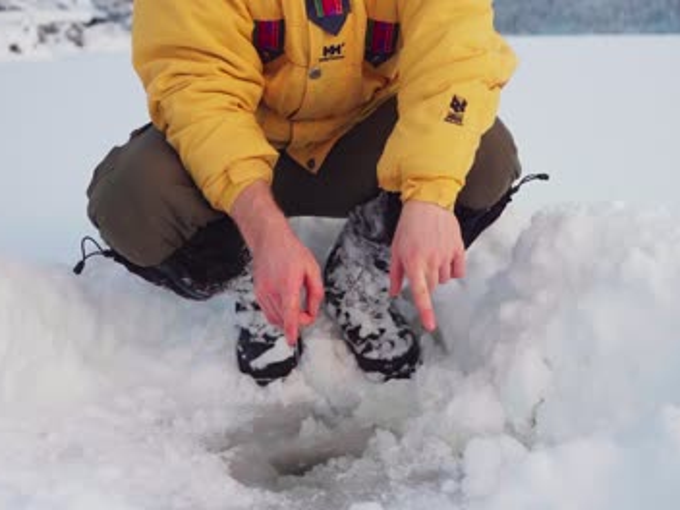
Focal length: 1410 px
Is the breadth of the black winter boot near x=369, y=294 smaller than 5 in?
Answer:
Yes
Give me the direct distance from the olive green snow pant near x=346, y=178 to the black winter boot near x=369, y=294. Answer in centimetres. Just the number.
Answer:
18.3
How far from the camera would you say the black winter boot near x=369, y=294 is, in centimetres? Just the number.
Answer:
216.8
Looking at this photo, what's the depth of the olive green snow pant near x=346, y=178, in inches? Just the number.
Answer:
85.7
